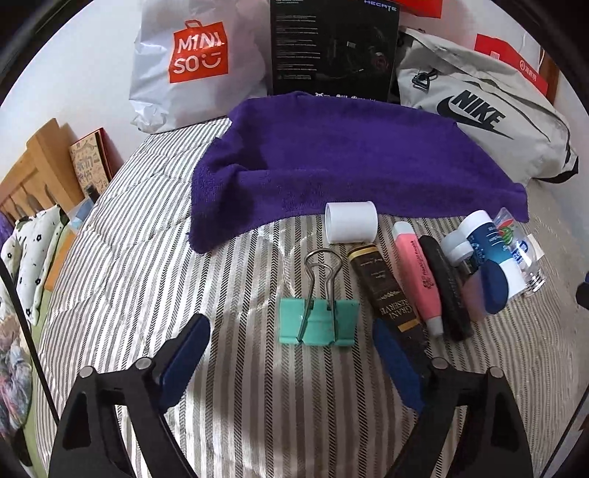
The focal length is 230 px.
The teal binder clip located at (319, 324) has a depth from the camera of eleven centimetres.
The segment joining the dark brown tube located at (385, 287) and the teal binder clip located at (319, 324) has a length of five centimetres.
Relative to the camera, the black stick located at (445, 287) sits at a depth of twelve centimetres.
The white roll located at (352, 223) lies at roughly fourteen centimetres from the camera.
Of the two, the pink highlighter located at (418, 276) and the purple towel located at (350, 162), the one nearest the camera is the pink highlighter.
Given the surface at (364, 306) and the surface at (183, 156), the farther one from the lens is the surface at (183, 156).
